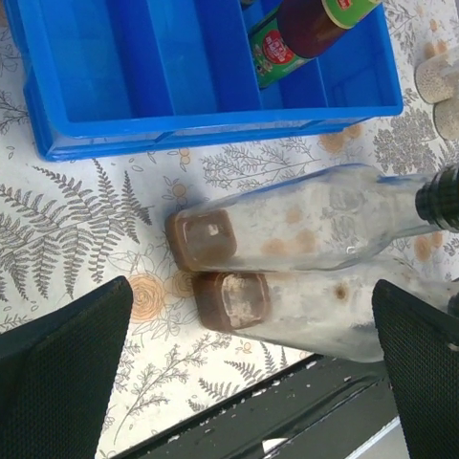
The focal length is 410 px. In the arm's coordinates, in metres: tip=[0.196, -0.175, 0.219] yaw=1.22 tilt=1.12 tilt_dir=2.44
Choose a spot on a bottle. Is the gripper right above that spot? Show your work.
Bottle: at (317, 222)
Where the gripper would land: (99, 286)
Error right in the picture ≈ 0.066 m
Error up in the picture ≈ 0.035 m
Picture right, in the arm's axes = (cos(yaw), sin(yaw)) = (cos(1.22), sin(1.22)) = (0.344, 0.939)
Picture up, in the arm's axes = (-sin(yaw), cos(yaw)) = (-0.939, 0.344)
Move = error right * picture right + error up * picture up = 0.066 * (0.344, 0.939) + 0.035 * (-0.939, 0.344) = (-0.010, 0.074) m
Goal = tip + move = (0.196, -0.175) + (-0.010, 0.074) = (0.186, -0.101) m
Distance to move = sqrt((-0.010)^2 + 0.074^2) = 0.075 m
Lined up (within 0.02 m)? 0.075 >= 0.02, so no
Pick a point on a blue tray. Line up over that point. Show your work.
Blue tray: at (142, 80)
Where the gripper would land: (99, 286)
Error right in the picture ≈ 0.016 m
Error up in the picture ≈ 0.163 m
Picture right, in the arm's axes = (cos(yaw), sin(yaw)) = (cos(1.22), sin(1.22)) = (0.344, 0.939)
Picture up, in the arm's axes = (-sin(yaw), cos(yaw)) = (-0.939, 0.344)
Move = error right * picture right + error up * picture up = 0.016 * (0.344, 0.939) + 0.163 * (-0.939, 0.344) = (-0.148, 0.071) m
Goal = tip + move = (0.196, -0.175) + (-0.148, 0.071) = (0.048, -0.104) m
Distance to move = sqrt((-0.148)^2 + 0.071^2) = 0.164 m
Lined up to begin with (within 0.02 m)? 0.164 >= 0.02, so no
